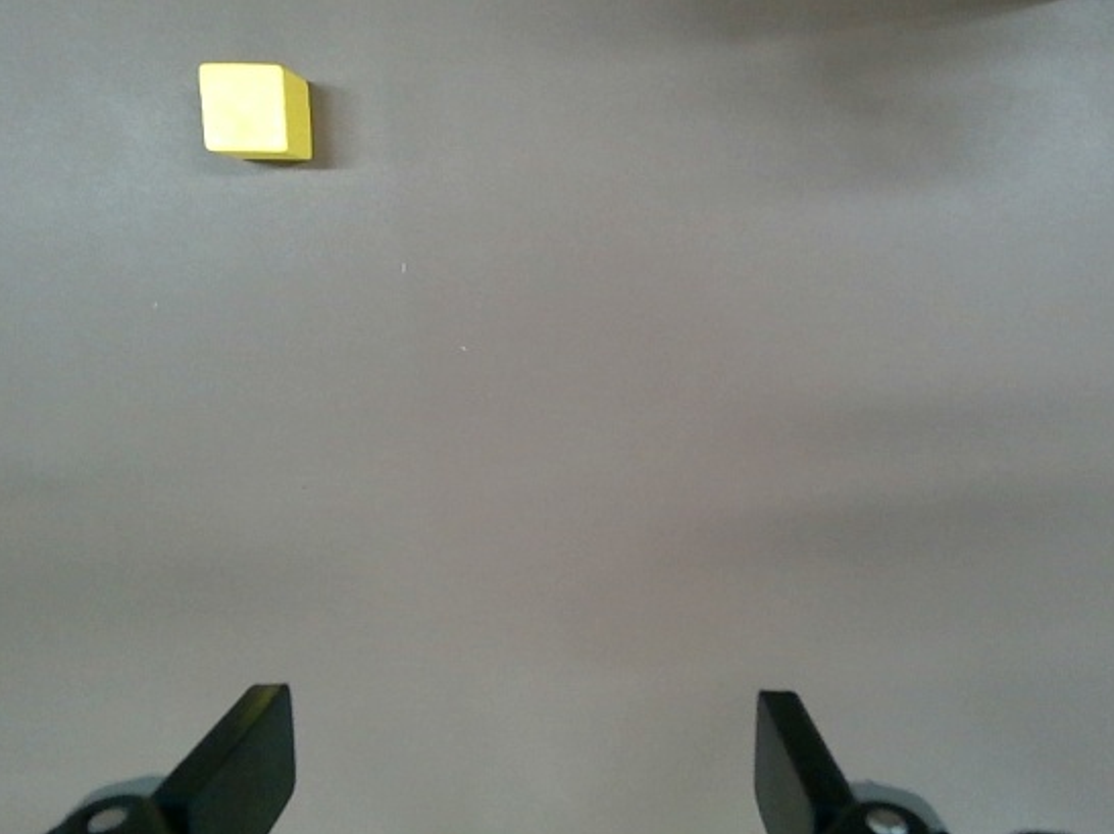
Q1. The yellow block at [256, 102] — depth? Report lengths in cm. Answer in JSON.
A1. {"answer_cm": 45.8}

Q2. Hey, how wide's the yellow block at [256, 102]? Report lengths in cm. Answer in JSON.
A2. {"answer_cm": 6.2}

